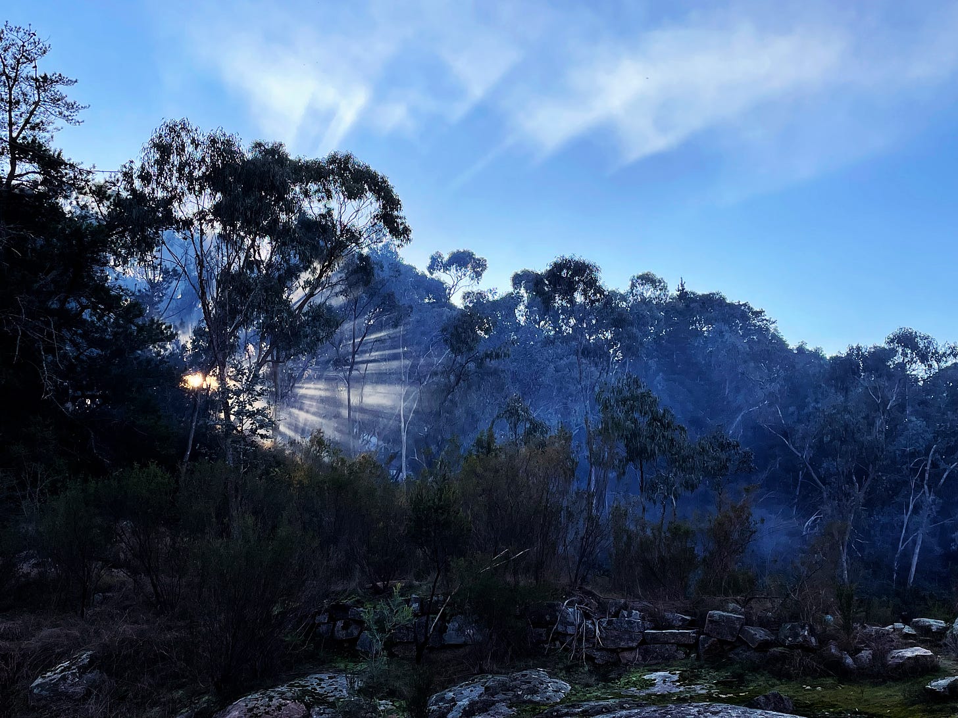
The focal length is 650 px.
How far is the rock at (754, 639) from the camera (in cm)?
703.3
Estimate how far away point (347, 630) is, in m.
8.617
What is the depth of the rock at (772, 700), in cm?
536.3
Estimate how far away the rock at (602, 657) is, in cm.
762.1
